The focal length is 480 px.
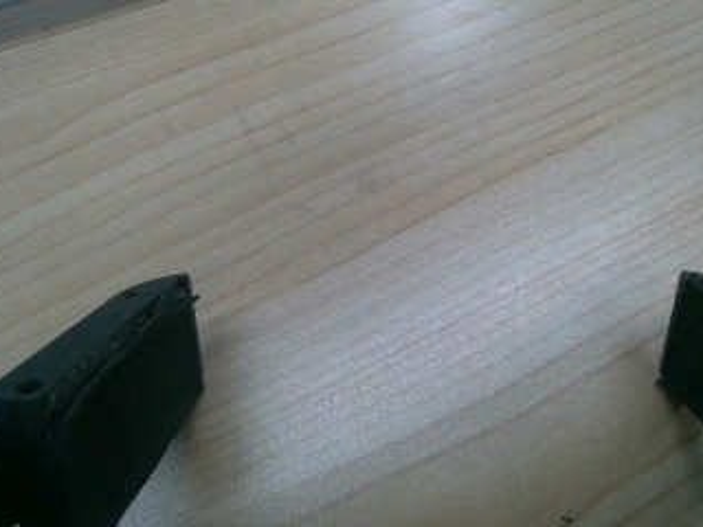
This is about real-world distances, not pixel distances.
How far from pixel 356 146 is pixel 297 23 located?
0.169 ft

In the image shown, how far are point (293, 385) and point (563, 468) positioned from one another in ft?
0.18

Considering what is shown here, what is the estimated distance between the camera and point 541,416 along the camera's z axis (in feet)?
0.30

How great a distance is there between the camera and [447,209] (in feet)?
0.37

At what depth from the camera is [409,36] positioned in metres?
0.14

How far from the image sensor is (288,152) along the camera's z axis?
0.12 m

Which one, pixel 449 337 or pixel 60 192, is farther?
pixel 60 192

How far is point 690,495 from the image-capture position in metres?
0.08

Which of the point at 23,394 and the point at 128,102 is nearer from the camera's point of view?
the point at 23,394

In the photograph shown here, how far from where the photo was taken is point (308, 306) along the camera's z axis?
0.347ft

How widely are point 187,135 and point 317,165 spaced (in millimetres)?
37

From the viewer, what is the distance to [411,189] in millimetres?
117

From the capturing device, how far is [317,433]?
3.69 inches

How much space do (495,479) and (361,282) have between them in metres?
0.05

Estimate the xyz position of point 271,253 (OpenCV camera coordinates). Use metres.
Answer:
(-0.018, -0.002, 0.112)

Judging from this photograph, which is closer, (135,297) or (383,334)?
(135,297)

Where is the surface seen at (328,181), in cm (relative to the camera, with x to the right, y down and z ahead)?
(-0.6, -2.1, 12.0)
